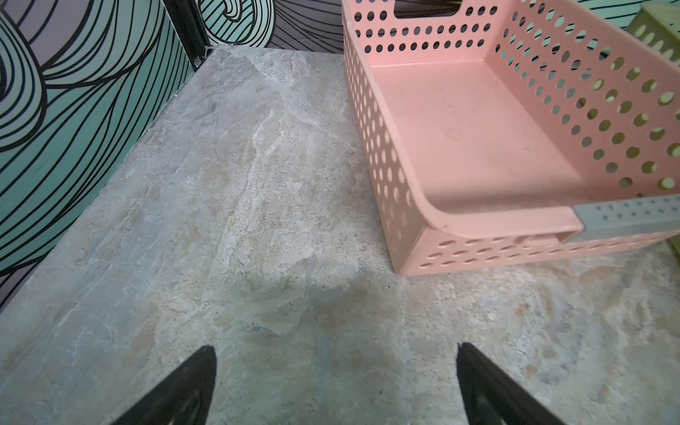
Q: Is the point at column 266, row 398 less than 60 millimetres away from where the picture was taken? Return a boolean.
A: false
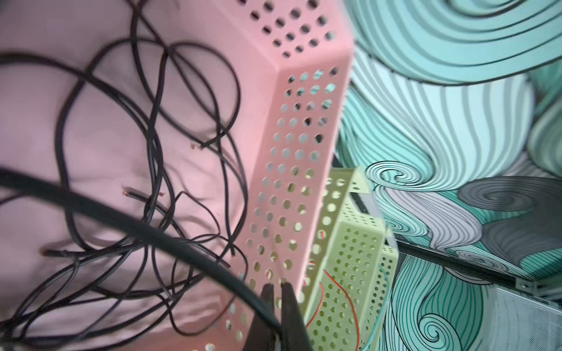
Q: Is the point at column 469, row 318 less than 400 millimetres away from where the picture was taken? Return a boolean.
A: false
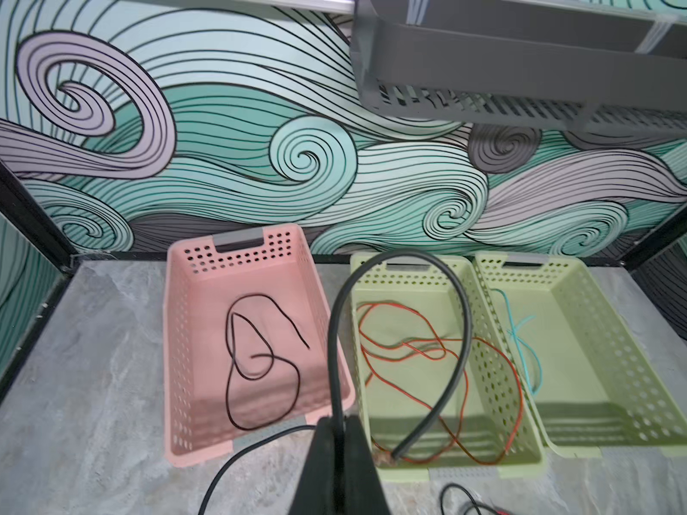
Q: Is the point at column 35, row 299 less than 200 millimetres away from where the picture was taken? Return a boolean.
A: false
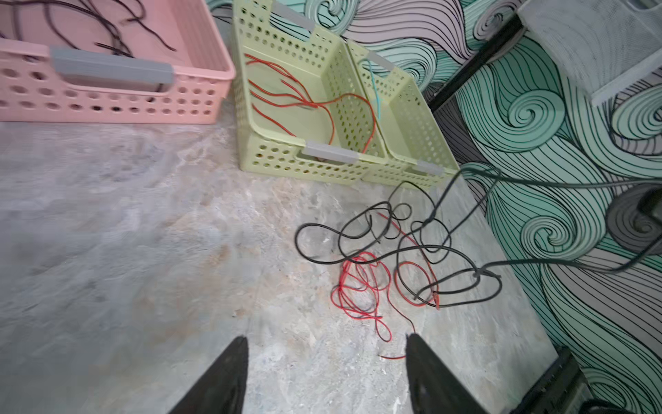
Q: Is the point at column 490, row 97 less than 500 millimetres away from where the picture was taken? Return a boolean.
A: false
